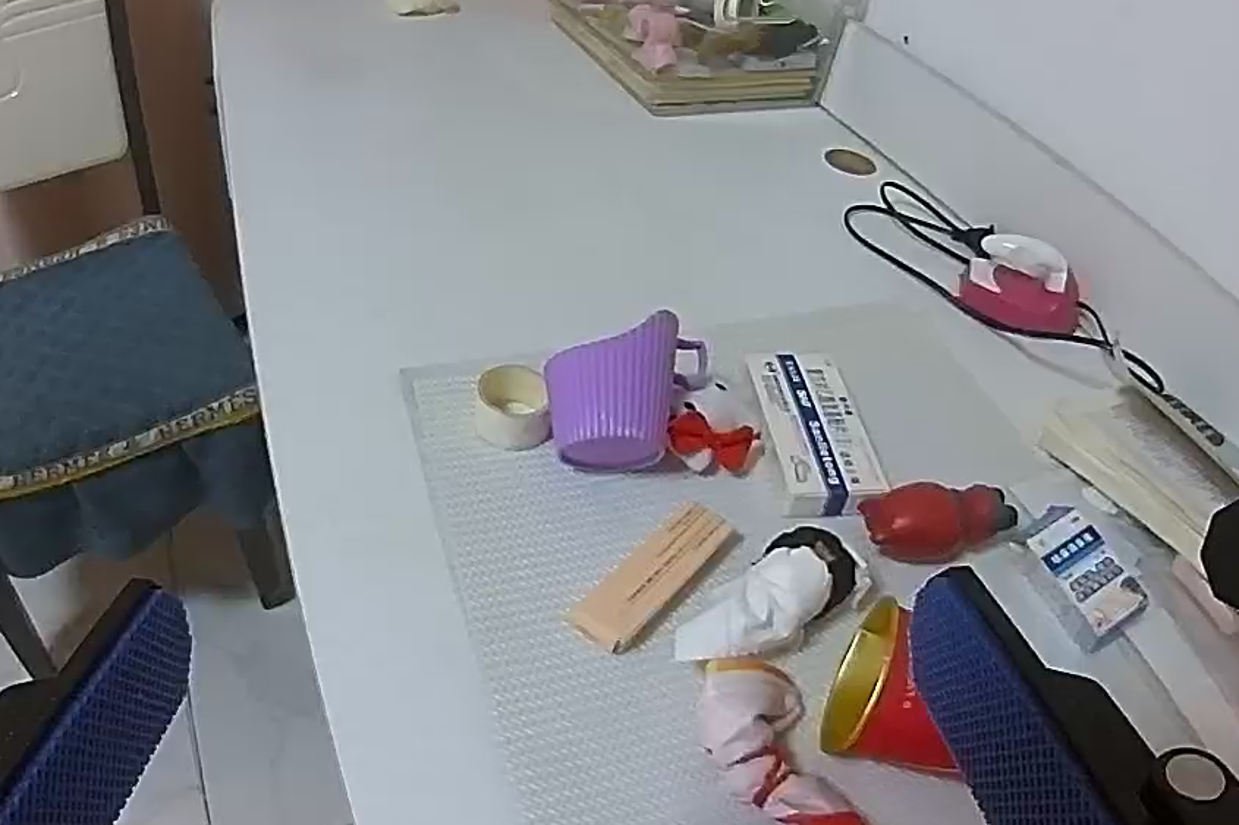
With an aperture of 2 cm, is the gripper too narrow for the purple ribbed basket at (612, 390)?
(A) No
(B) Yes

B

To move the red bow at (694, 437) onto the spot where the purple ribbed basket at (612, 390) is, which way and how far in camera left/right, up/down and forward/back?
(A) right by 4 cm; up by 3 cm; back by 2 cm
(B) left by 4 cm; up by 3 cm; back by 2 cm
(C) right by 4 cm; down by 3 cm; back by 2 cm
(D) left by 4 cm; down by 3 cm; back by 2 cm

B

